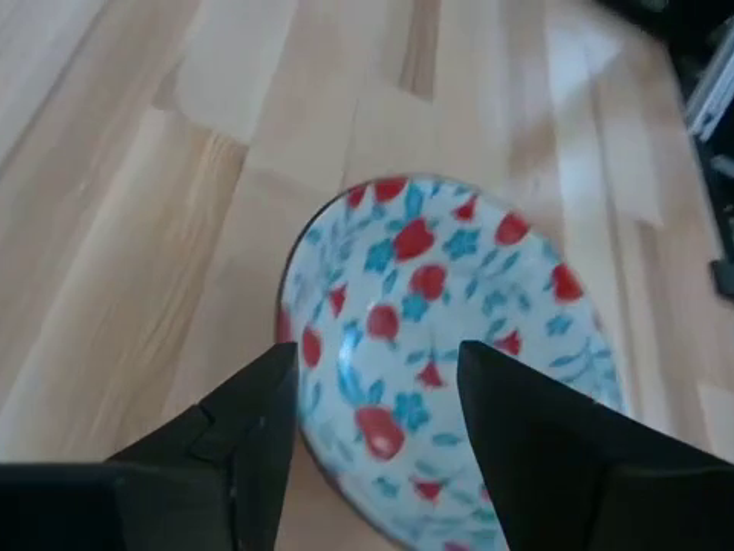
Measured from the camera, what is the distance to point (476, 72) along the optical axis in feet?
1.035

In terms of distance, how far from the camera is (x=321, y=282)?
0.166 meters

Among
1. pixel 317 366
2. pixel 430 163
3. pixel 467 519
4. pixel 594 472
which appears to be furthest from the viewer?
pixel 430 163

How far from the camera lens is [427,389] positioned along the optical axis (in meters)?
0.192

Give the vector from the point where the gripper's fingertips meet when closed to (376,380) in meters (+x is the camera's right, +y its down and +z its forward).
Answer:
(0.000, 0.019, 0.075)

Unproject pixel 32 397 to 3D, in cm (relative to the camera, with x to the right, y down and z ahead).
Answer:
(-10.0, 3.6, 14.1)

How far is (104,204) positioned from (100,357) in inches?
2.27

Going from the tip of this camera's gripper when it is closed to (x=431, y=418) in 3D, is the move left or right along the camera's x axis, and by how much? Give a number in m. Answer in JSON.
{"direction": "right", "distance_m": 0.020}

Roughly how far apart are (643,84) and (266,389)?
1.457ft

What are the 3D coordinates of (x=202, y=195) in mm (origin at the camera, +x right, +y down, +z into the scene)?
(-66, -32, 195)

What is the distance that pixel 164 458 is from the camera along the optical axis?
2.23 inches

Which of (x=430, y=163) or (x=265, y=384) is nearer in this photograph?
(x=265, y=384)

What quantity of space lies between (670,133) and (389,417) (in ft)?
1.149

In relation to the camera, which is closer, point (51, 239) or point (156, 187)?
point (51, 239)

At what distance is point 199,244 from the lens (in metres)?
0.185

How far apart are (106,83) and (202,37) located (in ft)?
0.182

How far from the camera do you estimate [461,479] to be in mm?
170

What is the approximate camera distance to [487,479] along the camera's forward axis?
0.305ft

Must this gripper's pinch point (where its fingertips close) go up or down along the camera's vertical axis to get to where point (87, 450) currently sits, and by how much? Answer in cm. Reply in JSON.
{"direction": "down", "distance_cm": 3.2}

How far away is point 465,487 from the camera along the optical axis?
0.167m

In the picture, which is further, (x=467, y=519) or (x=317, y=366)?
(x=317, y=366)

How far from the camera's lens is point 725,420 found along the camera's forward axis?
0.908 ft

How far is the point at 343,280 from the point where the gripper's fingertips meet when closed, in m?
0.073

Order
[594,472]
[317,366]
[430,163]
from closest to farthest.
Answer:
[594,472], [317,366], [430,163]

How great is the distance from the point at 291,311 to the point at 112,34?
0.163m

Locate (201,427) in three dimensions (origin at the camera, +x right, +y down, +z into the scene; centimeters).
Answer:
(-2.2, 2.1, 6.5)
